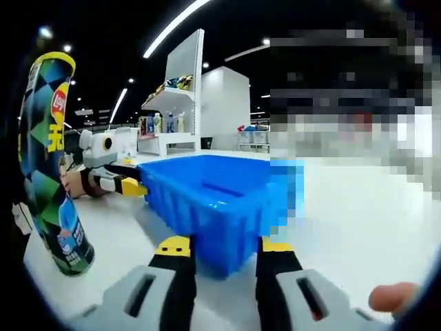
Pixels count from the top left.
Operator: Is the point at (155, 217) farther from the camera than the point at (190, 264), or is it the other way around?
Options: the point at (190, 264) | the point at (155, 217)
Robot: the point at (155, 217)
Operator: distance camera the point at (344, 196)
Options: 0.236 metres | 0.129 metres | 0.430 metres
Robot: 0.236 metres
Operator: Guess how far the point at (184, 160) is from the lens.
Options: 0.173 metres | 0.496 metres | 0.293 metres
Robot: 0.293 metres
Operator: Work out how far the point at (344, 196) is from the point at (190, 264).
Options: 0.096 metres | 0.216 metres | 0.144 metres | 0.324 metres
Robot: 0.324 metres
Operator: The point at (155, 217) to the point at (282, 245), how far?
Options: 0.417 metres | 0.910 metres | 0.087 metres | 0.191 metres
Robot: 0.191 metres
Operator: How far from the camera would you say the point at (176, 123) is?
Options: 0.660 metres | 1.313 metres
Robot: 1.313 metres
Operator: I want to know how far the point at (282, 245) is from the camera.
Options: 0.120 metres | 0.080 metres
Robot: 0.080 metres
